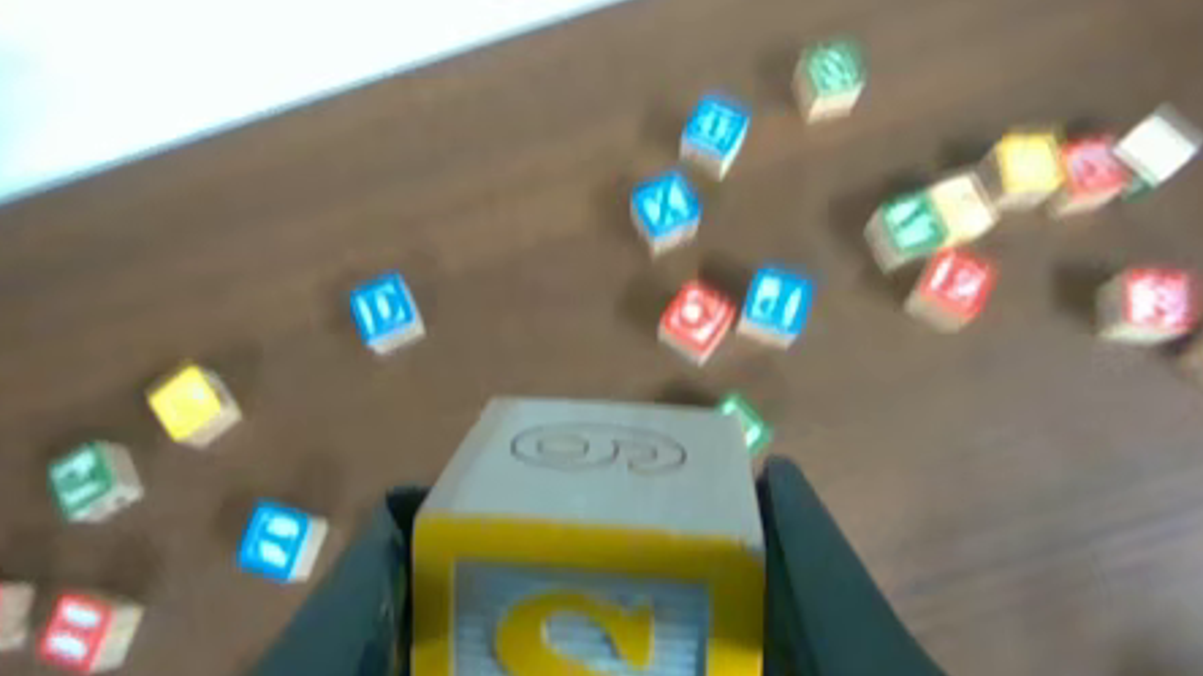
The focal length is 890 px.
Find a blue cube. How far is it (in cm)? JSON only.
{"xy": [384, 308], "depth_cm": 49.2}
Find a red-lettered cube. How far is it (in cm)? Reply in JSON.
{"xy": [951, 294], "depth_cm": 47.1}
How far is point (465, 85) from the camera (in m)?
0.575
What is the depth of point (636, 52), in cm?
57.4
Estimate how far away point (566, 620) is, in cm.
7.5
